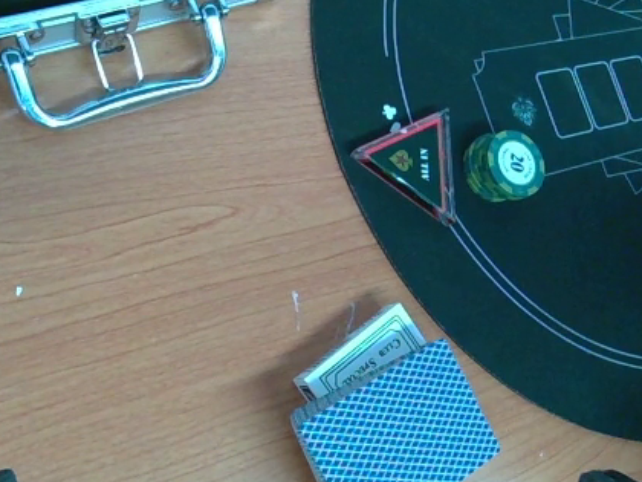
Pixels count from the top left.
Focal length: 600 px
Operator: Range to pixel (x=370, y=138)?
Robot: 0.343 meters.
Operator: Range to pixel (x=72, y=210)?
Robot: 0.272 meters.
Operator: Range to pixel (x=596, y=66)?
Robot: 0.430 meters.
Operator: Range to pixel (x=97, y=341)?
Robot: 0.261 meters.
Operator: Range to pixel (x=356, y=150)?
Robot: 0.332 meters.
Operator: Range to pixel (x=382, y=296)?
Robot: 0.323 meters.
